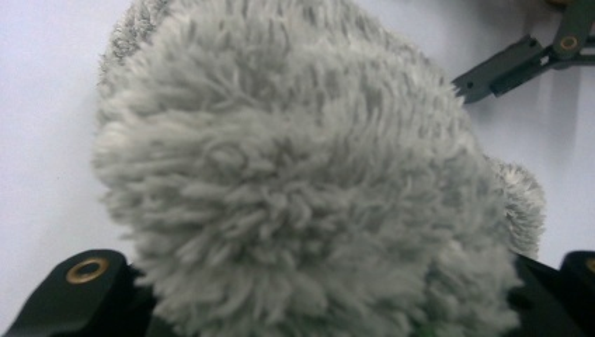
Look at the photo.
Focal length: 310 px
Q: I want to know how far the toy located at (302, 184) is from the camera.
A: approx. 2.2 in
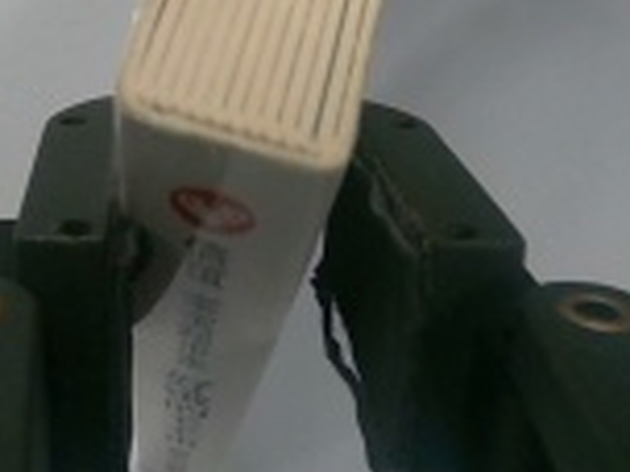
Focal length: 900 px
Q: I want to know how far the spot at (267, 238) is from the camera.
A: approx. 3.4 in
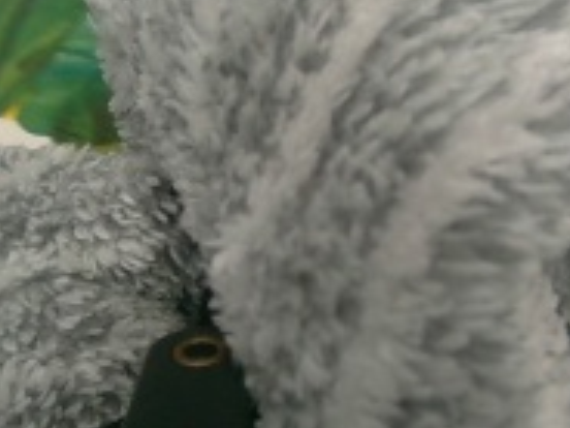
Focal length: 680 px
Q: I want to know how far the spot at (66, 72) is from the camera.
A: approx. 5.6 in
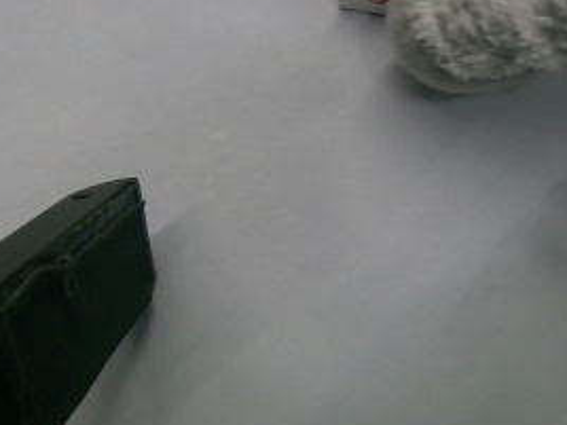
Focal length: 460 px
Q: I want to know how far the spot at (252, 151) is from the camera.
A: approx. 4.4 in
